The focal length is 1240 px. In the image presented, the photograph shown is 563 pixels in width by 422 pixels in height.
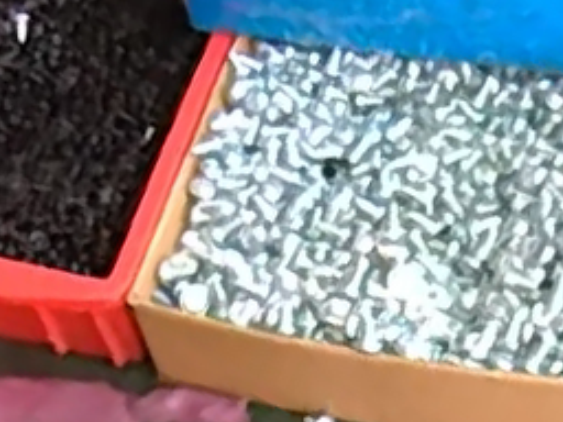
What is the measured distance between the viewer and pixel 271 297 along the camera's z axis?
1.334 feet

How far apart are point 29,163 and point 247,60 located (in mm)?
100

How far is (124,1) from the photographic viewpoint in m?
0.524

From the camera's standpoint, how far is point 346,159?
0.448m

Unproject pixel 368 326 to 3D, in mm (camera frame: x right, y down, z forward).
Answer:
(27, 36, 387)

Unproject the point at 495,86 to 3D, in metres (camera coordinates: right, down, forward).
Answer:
(0.078, -0.045, 0.446)

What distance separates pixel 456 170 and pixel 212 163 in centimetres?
8.6

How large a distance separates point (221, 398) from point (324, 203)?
0.076m

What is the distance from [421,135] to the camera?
17.58 inches

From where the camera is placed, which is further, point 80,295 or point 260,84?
point 260,84

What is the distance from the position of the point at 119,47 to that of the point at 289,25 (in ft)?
0.292

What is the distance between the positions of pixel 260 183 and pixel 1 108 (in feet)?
0.431

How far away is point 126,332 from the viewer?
44.4 centimetres

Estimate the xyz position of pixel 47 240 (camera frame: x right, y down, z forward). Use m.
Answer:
(-0.084, 0.011, 0.459)

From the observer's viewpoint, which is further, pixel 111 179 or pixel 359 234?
pixel 111 179

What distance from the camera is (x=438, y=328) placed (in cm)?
39.7

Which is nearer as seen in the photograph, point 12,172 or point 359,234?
point 359,234

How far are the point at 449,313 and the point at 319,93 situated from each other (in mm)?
104

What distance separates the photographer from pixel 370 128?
1.490ft

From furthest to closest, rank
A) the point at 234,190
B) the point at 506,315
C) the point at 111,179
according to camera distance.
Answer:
the point at 111,179, the point at 234,190, the point at 506,315

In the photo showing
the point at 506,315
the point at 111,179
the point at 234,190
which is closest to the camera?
the point at 506,315

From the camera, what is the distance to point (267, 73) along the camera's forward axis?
1.513 ft

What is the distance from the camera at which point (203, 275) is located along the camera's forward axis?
42.0cm
